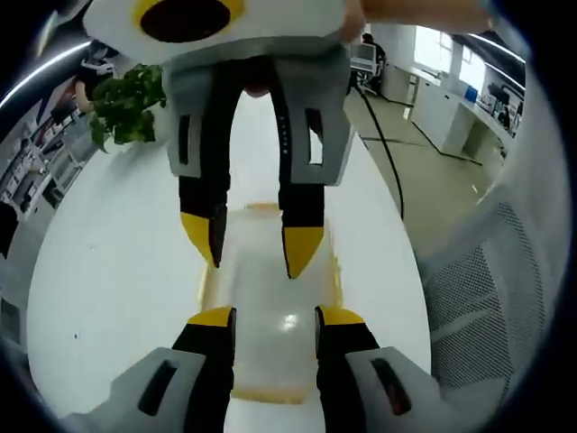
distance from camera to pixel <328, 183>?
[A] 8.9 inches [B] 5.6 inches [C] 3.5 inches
[C] 3.5 inches
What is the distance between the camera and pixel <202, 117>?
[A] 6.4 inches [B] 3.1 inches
[B] 3.1 inches
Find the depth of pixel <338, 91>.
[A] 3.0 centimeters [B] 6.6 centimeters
[B] 6.6 centimeters
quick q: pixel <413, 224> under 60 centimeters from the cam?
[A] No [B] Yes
[A] No
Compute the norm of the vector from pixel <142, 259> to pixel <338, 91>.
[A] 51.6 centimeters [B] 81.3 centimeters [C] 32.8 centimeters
[C] 32.8 centimeters
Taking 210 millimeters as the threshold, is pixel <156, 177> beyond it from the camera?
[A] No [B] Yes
[B] Yes
